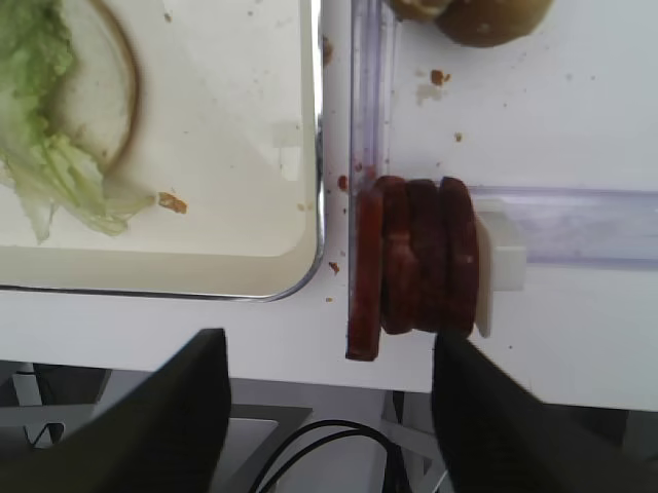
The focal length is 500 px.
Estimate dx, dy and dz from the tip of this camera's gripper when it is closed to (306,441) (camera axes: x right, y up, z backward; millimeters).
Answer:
(-19, -131, -273)

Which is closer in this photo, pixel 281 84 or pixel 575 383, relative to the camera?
pixel 281 84

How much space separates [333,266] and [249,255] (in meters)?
0.040

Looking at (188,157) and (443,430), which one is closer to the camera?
(443,430)

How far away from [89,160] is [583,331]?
22.4 cm

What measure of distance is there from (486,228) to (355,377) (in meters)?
0.114

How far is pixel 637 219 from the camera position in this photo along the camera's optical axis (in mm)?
210

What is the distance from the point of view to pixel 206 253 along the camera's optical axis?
0.773 feet

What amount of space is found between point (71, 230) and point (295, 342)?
11.9cm

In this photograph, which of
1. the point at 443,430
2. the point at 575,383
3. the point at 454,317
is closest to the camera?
the point at 443,430

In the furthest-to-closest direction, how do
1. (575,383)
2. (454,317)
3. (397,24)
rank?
(575,383), (397,24), (454,317)

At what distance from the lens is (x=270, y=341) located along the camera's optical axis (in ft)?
0.355

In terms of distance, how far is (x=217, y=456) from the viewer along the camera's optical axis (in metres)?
0.069

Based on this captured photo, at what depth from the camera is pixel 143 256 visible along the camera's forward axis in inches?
9.32

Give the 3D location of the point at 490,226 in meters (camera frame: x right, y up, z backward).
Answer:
(0.059, 0.002, -0.186)

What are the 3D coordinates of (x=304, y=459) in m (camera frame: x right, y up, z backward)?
(-0.022, -0.189, -0.416)

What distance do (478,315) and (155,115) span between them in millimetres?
153

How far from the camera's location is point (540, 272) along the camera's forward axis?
0.732ft

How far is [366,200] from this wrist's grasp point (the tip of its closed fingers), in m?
0.065

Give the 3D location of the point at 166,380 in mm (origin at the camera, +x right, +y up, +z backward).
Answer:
(-29, -27, -89)

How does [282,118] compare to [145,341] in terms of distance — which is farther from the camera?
[145,341]

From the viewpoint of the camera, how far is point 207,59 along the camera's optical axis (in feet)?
0.669

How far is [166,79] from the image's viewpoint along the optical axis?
0.684ft

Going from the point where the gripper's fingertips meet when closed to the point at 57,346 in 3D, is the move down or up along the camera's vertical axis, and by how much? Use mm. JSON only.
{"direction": "down", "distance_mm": 28}

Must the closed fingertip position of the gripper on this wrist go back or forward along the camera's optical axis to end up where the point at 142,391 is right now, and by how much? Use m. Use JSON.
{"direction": "back", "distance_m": 0.034}

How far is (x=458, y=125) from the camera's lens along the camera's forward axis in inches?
8.04

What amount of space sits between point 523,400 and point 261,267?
158 mm
